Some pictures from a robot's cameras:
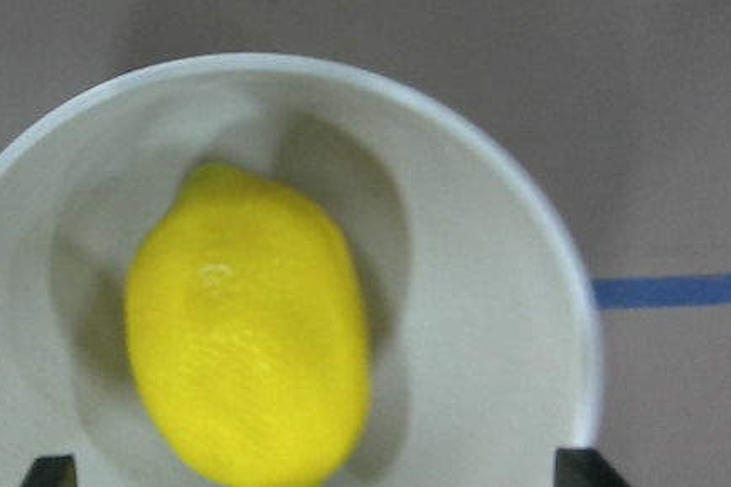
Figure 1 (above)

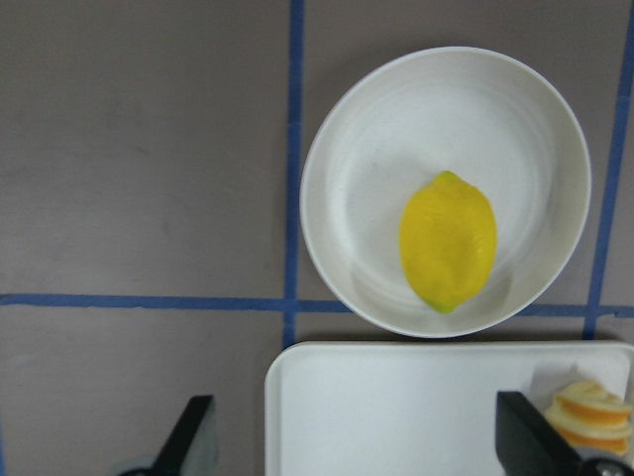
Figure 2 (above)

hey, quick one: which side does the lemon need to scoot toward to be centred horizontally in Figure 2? left
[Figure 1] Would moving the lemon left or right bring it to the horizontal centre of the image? right
